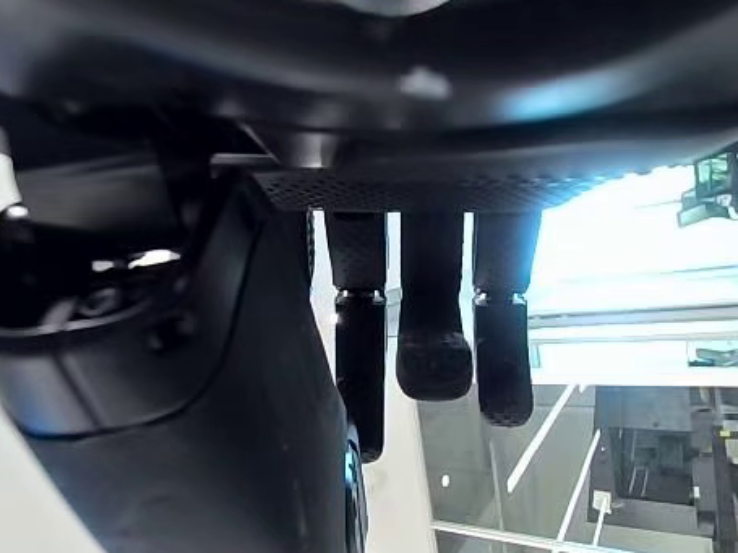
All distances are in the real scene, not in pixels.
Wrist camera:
Kindly provide the distance between the point at (497, 182) and the point at (383, 180). Answer: That's roughly 0.019 metres.
What's the range from the camera to the point at (383, 180)? Answer: Roughly 0.081 metres from the viewpoint.
How far does the point at (497, 182) lie from the point of view of this shot? Answer: I'd estimate 0.083 metres.
